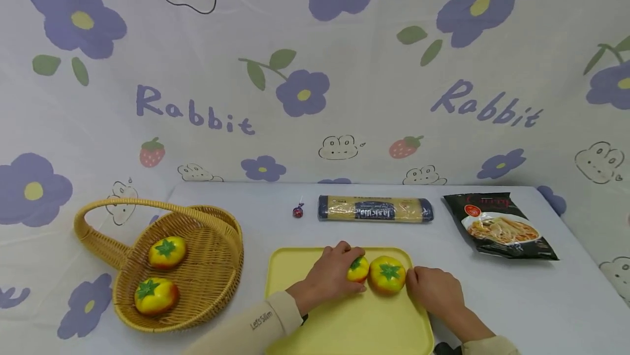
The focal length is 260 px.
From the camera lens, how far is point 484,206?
0.61m

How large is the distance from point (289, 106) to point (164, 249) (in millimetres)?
416

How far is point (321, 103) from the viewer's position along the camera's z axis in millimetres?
518

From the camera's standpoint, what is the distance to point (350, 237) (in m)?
0.62

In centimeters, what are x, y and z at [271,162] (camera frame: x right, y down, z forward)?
(-10.2, -4.1, 67.5)

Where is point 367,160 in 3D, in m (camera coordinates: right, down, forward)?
(0.147, -0.045, 0.650)

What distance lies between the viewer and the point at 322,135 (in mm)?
594

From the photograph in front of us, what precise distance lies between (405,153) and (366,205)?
17.0 centimetres

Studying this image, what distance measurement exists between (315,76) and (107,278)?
601 mm

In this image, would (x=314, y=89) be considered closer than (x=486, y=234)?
Yes

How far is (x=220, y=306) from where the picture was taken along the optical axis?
473 mm

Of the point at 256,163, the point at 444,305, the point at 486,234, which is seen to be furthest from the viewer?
the point at 256,163

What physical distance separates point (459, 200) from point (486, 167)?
0.14 m

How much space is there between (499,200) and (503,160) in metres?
0.12

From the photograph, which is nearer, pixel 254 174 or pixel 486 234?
pixel 486 234

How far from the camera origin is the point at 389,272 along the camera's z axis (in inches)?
19.00

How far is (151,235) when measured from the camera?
565 mm

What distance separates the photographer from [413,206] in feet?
2.05

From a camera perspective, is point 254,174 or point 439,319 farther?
point 254,174

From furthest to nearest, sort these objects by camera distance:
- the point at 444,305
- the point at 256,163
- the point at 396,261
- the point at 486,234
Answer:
the point at 256,163
the point at 486,234
the point at 396,261
the point at 444,305

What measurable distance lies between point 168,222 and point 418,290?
0.56 m

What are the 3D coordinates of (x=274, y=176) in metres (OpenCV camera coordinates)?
(-0.099, -0.001, 0.722)

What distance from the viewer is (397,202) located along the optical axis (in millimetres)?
637
